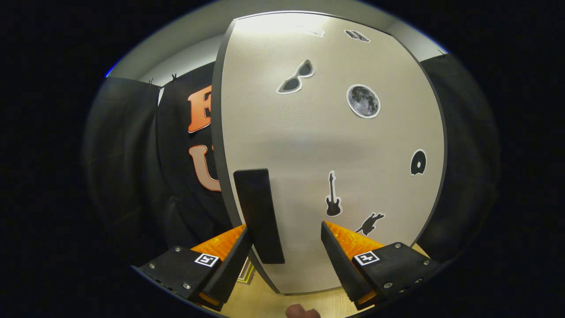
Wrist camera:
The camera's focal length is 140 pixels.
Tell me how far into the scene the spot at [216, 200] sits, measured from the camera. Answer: The spot at [216, 200] sits about 26.8 in away.
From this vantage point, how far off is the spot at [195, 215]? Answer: 27.8 in or so.
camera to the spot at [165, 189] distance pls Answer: The depth is 25.6 in.
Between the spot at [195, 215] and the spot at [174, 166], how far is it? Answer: Best guess: 14.3 in.
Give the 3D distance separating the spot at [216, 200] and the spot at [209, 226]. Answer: Roughly 9.3 in in a straight line.
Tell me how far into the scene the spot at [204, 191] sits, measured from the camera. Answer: 26.8 in, roughly.
